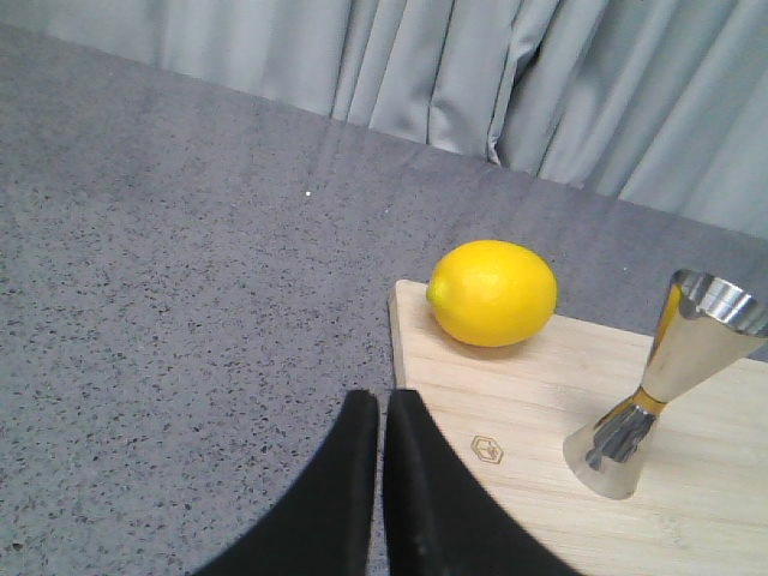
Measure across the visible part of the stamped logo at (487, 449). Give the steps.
Actual size ~ 1.7 cm
Endpoints: (472, 444), (503, 455)
Apparent size = sqrt((503 - 472)**2 + (455 - 444)**2) = 33 px
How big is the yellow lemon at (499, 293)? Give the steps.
Actual size ~ 7.9 cm
Endpoints: (427, 293), (556, 293)
Apparent size = 556 - 427 = 129 px
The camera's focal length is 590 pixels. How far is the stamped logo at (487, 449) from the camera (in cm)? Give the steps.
Depth = focal length * actual size / apparent size = 590 * 1.7 / 33 = 30.4 cm
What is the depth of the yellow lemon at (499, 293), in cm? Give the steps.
Depth = focal length * actual size / apparent size = 590 * 7.9 / 129 = 36.1 cm
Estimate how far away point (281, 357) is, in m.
0.340
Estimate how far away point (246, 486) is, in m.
0.267
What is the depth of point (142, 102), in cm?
55.4
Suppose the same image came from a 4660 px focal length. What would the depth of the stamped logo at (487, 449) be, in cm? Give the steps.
Depth = focal length * actual size / apparent size = 4660 * 1.7 / 33 = 240.1 cm
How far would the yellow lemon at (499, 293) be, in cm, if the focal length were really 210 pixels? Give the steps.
Depth = focal length * actual size / apparent size = 210 * 7.9 / 129 = 12.9 cm
